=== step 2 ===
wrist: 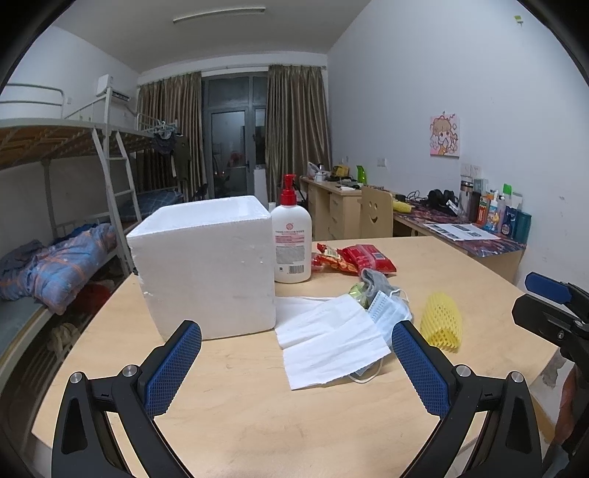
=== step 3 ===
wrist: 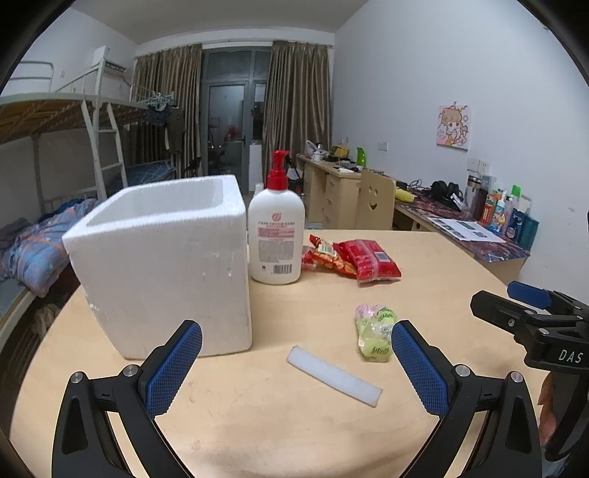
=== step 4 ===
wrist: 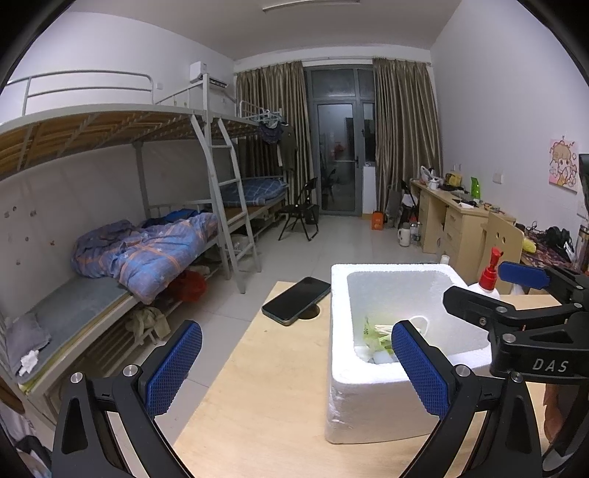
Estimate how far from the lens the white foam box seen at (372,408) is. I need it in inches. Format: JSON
{"answer_in": 6.0}

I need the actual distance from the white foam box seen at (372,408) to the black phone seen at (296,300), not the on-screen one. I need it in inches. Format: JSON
{"answer_in": 13.0}

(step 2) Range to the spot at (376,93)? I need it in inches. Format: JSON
{"answer_in": 70.0}

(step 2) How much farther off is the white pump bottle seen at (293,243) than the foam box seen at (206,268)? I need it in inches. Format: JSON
{"answer_in": 5.9}

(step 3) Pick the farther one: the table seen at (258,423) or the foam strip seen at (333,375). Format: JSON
{"answer": "foam strip"}

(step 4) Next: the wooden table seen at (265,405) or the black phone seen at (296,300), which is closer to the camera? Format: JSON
{"answer": "wooden table"}

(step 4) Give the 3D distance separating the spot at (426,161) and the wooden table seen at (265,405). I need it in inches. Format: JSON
{"answer_in": 144.3}

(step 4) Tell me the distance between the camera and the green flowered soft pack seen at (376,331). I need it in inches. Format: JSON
{"answer_in": 10.7}

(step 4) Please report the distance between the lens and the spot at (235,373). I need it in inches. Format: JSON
{"answer_in": 12.4}

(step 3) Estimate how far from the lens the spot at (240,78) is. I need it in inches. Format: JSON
{"answer_in": 106.7}

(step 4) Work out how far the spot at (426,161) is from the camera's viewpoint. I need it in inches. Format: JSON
{"answer_in": 111.4}

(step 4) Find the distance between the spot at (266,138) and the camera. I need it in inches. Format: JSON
{"answer_in": 95.0}

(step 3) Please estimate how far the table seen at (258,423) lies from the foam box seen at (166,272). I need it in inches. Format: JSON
{"answer_in": 6.0}

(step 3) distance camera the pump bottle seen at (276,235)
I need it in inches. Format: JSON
{"answer_in": 12.1}

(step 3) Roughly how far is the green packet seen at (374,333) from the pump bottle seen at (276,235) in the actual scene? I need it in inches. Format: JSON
{"answer_in": 7.0}

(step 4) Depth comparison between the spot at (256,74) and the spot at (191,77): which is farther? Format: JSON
{"answer": "spot at (256,74)"}

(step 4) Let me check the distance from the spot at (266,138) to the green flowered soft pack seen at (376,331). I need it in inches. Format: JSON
{"answer_in": 104.2}

